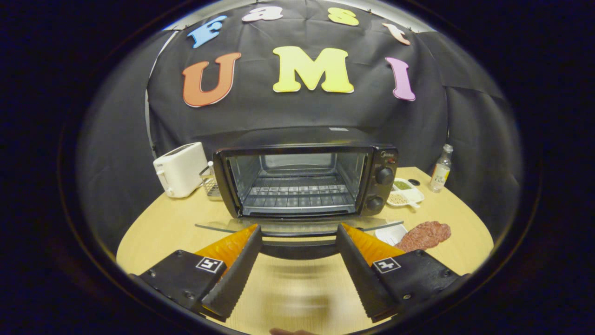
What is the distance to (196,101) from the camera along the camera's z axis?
1.590 ft

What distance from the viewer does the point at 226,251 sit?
89 mm

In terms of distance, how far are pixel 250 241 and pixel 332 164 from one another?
38.9cm

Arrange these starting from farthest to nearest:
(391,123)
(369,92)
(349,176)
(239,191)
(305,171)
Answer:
(391,123) > (369,92) > (305,171) > (349,176) > (239,191)

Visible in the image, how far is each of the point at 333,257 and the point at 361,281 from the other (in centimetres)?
19.5

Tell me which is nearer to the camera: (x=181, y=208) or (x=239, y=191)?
(x=239, y=191)

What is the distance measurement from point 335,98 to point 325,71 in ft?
0.505

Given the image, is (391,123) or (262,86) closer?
(262,86)

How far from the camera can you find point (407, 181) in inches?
17.00

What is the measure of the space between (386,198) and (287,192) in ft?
0.741

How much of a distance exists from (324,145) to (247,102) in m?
0.473

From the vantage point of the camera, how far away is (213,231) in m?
0.290

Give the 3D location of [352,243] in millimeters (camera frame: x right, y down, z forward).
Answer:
(41, 64, 106)

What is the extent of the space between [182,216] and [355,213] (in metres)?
0.460

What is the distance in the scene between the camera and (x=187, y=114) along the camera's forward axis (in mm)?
501

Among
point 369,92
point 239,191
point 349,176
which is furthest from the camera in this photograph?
point 369,92

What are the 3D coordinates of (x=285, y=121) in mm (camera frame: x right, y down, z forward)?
(-62, -241, 573)

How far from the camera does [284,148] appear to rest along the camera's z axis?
23.5cm

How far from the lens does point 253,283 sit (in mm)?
179

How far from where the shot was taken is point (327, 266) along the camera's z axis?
21.8 centimetres

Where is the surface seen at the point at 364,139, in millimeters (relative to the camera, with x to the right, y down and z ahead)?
(126, -79, 278)

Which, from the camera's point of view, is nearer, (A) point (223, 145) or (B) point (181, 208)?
(B) point (181, 208)

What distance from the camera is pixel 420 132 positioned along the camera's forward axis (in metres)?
0.621
